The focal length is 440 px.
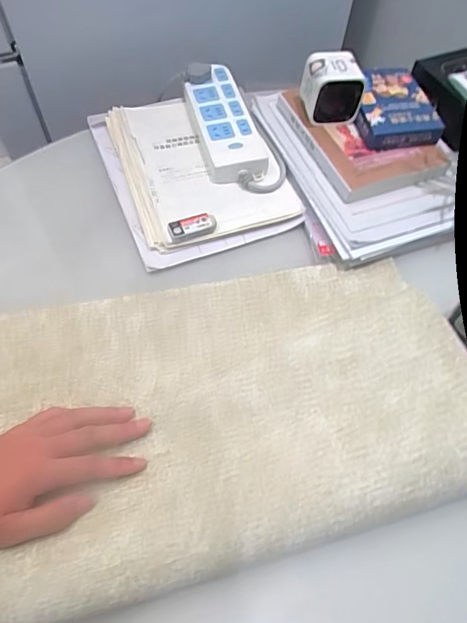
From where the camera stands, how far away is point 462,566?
0.370 metres

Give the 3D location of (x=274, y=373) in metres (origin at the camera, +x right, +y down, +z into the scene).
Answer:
(0.039, 0.059, 0.418)

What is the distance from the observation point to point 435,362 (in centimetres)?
40.8

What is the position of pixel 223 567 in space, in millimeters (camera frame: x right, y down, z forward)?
(-8, 198, 339)

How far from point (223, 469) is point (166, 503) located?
0.055m

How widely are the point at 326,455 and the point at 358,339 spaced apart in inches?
4.55

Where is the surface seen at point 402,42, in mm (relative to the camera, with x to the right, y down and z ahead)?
(341, -545, 914)

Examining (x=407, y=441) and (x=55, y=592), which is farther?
(x=407, y=441)

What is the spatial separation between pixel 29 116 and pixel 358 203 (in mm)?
606

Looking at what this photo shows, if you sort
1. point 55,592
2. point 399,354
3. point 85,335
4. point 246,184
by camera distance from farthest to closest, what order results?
1. point 246,184
2. point 85,335
3. point 399,354
4. point 55,592

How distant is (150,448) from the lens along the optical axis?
40.0cm

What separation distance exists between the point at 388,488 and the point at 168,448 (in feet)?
0.623

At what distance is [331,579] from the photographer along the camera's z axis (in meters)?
0.381

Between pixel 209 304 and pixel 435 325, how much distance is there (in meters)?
0.233

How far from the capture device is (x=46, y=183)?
0.617 metres

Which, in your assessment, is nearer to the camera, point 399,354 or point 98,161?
point 399,354

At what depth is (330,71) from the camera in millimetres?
540

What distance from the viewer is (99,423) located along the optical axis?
1.308 feet

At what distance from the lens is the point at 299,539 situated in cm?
34.6

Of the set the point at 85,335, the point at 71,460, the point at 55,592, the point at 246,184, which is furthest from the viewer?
the point at 246,184

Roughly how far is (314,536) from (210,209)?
1.234ft

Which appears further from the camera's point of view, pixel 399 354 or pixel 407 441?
pixel 399 354

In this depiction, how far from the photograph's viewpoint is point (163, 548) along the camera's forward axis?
0.337 meters
